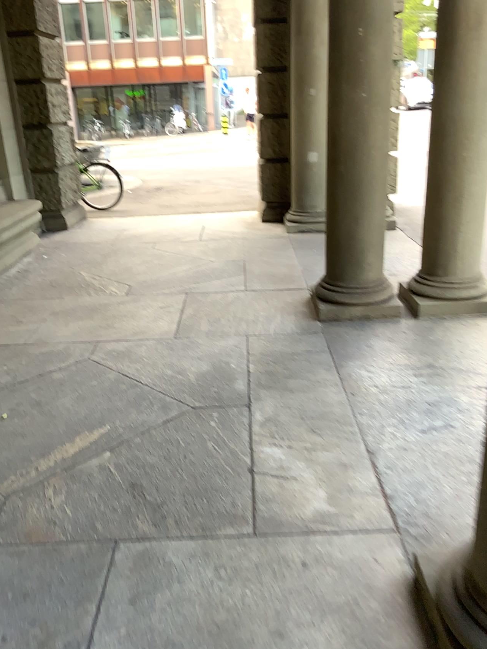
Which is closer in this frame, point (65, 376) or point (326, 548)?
point (326, 548)

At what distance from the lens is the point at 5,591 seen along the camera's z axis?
1974mm

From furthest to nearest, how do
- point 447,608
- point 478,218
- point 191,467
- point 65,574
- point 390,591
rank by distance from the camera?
point 478,218, point 191,467, point 65,574, point 390,591, point 447,608

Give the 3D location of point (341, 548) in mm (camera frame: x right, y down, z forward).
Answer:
(336, 770, 2105)

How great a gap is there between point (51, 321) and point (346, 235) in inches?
85.4

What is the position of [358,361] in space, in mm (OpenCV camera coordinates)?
(669, 217, 3562)

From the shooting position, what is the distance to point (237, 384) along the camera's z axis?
335 centimetres

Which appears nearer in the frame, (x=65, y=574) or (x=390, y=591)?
(x=390, y=591)

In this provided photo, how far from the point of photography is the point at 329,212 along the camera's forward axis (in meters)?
4.20

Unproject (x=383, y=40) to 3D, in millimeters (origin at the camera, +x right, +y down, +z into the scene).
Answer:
(847, -1712, 3673)

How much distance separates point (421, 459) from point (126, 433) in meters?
1.34

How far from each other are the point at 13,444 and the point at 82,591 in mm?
1074

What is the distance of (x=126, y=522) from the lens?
7.48 feet

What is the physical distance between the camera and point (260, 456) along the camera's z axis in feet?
8.75

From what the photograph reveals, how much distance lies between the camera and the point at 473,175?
3.95 m

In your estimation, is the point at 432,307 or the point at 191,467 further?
the point at 432,307

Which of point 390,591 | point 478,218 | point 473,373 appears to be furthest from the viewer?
point 478,218

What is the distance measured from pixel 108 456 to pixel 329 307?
203cm

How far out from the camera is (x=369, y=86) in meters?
3.75

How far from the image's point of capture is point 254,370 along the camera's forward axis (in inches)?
138

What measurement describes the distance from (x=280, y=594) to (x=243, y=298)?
2.96 metres

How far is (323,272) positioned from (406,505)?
2319mm

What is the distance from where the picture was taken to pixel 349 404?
307cm
